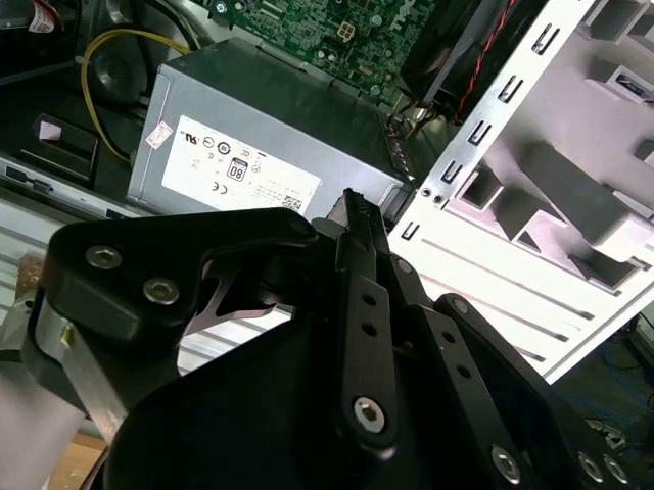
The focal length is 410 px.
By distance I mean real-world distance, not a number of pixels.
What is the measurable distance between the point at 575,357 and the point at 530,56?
0.457 metres

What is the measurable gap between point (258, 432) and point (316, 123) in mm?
191

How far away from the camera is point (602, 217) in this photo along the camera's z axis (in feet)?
0.817

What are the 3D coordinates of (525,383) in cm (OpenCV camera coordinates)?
(4.5, 3.2, 9.1)

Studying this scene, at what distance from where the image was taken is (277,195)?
22.2 cm

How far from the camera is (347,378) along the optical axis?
0.218 ft

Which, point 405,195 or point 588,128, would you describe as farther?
point 588,128

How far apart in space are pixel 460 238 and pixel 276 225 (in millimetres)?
340

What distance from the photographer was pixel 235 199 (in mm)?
224

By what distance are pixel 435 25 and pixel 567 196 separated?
6.12 inches

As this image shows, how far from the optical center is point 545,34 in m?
0.162

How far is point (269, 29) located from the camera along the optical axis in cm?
30.6

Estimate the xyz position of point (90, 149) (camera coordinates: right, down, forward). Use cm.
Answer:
(-12.7, -5.0, 21.7)

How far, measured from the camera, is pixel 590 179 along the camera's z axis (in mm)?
283

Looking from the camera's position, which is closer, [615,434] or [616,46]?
[616,46]

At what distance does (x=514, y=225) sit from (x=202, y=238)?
0.336m

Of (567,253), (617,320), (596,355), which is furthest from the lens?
(596,355)

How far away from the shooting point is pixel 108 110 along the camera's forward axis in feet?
1.117

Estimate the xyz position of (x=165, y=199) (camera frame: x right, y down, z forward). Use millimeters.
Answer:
(-90, -24, 225)

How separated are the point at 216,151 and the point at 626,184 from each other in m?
0.368

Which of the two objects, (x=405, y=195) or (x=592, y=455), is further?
(x=405, y=195)

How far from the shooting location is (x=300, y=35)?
0.306 meters

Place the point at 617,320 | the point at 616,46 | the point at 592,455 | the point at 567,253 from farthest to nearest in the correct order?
the point at 617,320, the point at 567,253, the point at 616,46, the point at 592,455
